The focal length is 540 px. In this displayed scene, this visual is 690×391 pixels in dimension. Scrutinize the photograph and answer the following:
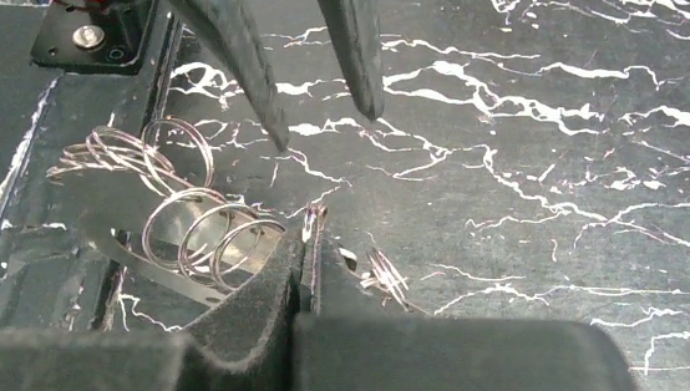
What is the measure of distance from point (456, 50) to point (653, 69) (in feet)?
0.471

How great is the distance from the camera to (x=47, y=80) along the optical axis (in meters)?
0.335

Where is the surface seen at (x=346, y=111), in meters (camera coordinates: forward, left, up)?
(0.343, -0.001, 0.054)

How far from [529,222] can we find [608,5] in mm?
217

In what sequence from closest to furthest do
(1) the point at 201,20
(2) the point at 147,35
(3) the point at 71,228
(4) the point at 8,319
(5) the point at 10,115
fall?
(1) the point at 201,20
(4) the point at 8,319
(3) the point at 71,228
(5) the point at 10,115
(2) the point at 147,35

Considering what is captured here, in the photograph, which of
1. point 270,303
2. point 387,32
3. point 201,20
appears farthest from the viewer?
point 387,32

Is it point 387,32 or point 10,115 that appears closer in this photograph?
point 10,115

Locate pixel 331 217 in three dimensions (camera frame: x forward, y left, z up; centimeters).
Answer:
(30.4, 0.8, -1.2)

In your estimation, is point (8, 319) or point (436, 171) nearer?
point (8, 319)

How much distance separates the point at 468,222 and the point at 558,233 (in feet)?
0.170

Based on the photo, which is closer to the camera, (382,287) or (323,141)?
(382,287)

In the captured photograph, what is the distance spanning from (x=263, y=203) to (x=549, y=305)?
0.164 m

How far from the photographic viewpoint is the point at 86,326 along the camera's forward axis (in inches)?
10.42

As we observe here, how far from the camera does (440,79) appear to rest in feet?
1.193

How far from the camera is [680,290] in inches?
11.81

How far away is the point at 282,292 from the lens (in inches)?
3.84

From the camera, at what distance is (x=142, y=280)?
27.6 cm

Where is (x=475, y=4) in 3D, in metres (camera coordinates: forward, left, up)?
(0.405, -0.098, 0.145)

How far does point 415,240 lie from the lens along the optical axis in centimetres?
30.1

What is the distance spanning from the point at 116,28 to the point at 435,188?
0.776 ft

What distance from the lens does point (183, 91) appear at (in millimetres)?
340

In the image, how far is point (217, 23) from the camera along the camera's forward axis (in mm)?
126

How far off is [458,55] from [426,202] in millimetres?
124
